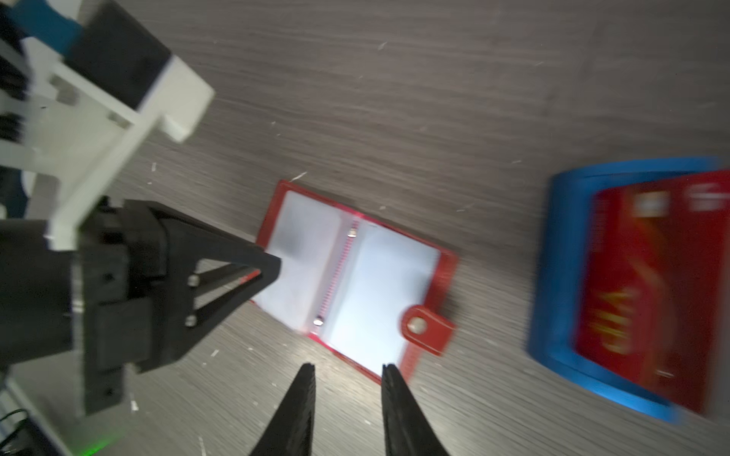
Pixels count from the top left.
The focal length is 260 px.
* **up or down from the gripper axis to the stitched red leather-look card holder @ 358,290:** Down.
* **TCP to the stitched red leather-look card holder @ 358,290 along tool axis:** 9.1 centimetres.
